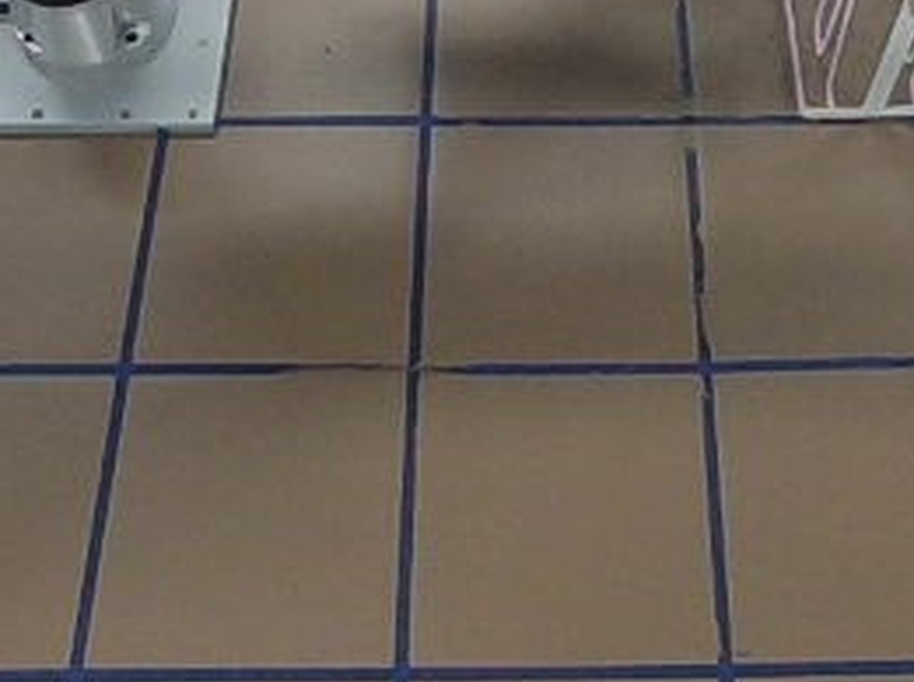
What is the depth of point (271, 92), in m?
1.198
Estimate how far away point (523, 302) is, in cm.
108.9
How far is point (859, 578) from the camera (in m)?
0.976
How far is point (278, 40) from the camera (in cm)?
122.7
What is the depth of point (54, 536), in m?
0.998
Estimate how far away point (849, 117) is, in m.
1.180
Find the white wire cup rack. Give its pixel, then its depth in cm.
(866, 1), 122.7 cm
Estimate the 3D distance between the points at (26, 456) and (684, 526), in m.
0.523
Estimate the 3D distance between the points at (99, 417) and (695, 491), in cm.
48.0
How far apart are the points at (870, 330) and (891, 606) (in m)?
0.223
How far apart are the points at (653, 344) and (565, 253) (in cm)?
11.2
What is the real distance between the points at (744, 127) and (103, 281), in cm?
57.8
